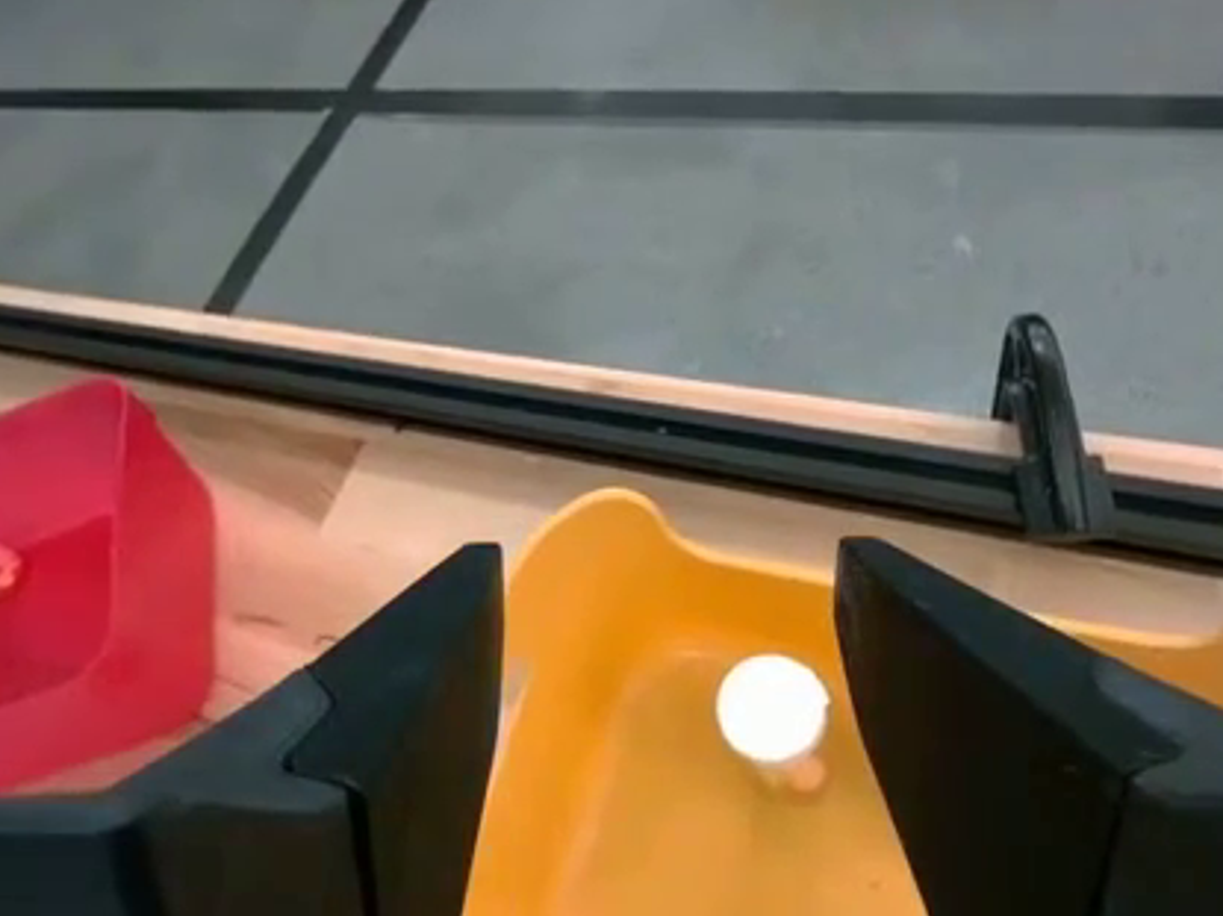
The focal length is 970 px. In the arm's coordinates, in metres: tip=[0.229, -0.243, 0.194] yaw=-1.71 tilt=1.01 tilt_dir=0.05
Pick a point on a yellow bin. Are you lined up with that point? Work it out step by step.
Yellow bin: at (652, 861)
Spot straight below the gripper: (847, 898)
Error right in the image ≈ -0.054 m
Error up in the image ≈ 0.013 m
Image right, in the arm's axes = (cos(yaw), sin(yaw)) = (cos(-1.71), sin(-1.71)) = (-0.139, -0.990)
Image up, in the arm's axes = (-sin(yaw), cos(yaw)) = (0.990, -0.139)
Move = error right × image right + error up × image up = -0.054 × (-0.139, -0.990) + 0.013 × (0.990, -0.139) = (0.020, 0.052) m
Target = tip + move = (0.229, -0.243) + (0.020, 0.052) = (0.249, -0.191) m
Distance to move = √(0.020² + 0.052²) = 0.056 m
Lined up (within 0.02 m)? 0.056 ≥ 0.02, so no
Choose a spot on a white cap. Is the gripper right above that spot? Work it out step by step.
White cap: at (770, 699)
Spot straight below the gripper: (847, 898)
Error right in the image ≈ -0.009 m
Error up in the image ≈ 0.036 m
Image right, in the arm's axes = (cos(yaw), sin(yaw)) = (cos(-1.71), sin(-1.71)) = (-0.139, -0.990)
Image up, in the arm's axes = (-sin(yaw), cos(yaw)) = (0.990, -0.139)
Move = error right × image right + error up × image up = -0.009 × (-0.139, -0.990) + 0.036 × (0.990, -0.139) = (0.037, 0.004) m
Target = tip + move = (0.229, -0.243) + (0.037, 0.004) = (0.266, -0.239) m
Distance to move = √(0.037² + 0.004²) = 0.037 m
Lined up (within 0.02 m)? 0.037 ≥ 0.02, so no
